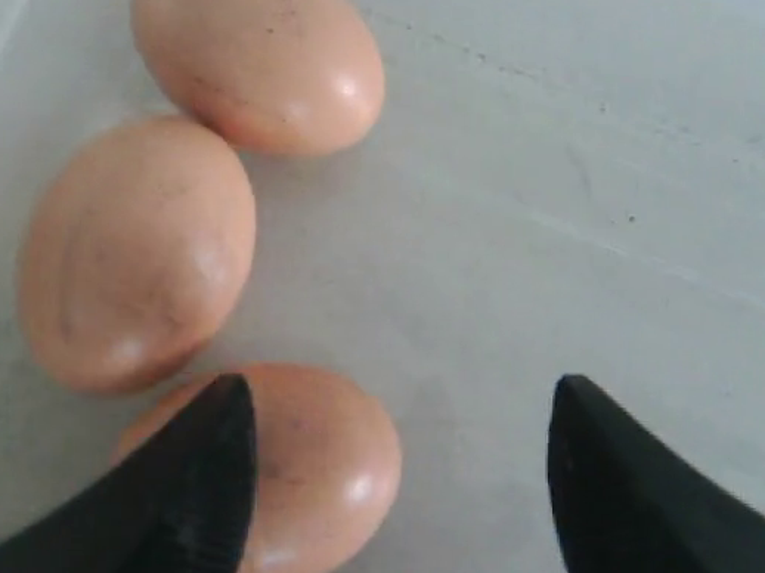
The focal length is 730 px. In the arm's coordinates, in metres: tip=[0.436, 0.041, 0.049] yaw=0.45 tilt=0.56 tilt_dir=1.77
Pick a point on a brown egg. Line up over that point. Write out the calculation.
Brown egg: pixel (136, 251)
Where the gripper would land: (386, 423)
Error right in the image: about -0.046 m
Error up in the image: about 0.030 m
Image right, in the arm's axes = (cos(yaw), sin(yaw)) = (cos(0.45), sin(0.45)) = (0.900, 0.435)
Image up, in the arm's axes = (-sin(yaw), cos(yaw)) = (-0.435, 0.900)
Move = error right * image right + error up * image up = -0.046 * (0.900, 0.435) + 0.030 * (-0.435, 0.900) = (-0.054, 0.007) m
New position = tip + move = (0.436, 0.041) + (-0.054, 0.007) = (0.382, 0.048) m
Length of the move = sqrt((-0.054)^2 + 0.007^2) = 0.054 m
Lined up to begin with (within 0.02 m)? 0.054 >= 0.02, so no
